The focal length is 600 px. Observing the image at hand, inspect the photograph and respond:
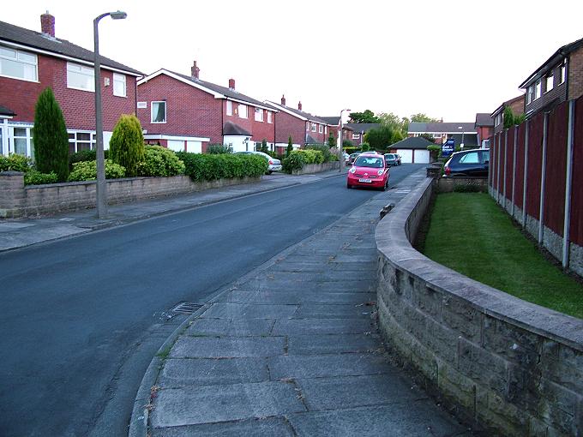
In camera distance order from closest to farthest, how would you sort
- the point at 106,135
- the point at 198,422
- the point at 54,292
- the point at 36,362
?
the point at 198,422 → the point at 36,362 → the point at 54,292 → the point at 106,135

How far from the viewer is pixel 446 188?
2248cm

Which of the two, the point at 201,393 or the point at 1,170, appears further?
the point at 1,170

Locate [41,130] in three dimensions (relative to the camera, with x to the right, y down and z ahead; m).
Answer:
(-7.65, -2.69, 18.36)

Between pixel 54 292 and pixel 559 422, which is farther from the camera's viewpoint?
pixel 54 292

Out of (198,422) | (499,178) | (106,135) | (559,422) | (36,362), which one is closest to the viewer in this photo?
(559,422)

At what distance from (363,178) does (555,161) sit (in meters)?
20.4

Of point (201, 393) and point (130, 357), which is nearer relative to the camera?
point (201, 393)

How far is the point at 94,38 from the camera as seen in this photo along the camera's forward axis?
1633cm

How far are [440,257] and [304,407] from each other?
523 centimetres

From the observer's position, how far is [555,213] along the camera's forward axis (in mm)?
8156

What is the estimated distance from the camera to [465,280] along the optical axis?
173 inches

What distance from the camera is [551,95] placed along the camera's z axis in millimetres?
37344

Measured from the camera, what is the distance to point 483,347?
378cm

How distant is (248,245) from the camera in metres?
12.3

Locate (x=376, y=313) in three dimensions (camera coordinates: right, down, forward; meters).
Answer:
(0.92, 1.02, 6.45)

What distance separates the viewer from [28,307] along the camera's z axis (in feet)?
24.3

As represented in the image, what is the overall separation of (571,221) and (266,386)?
447cm

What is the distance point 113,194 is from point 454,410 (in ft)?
57.6

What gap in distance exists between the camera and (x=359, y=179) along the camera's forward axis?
28688 mm

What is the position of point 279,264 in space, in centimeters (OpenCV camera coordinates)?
(-19, 77, 1002)

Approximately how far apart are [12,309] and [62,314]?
0.71 metres

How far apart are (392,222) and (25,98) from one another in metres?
22.0
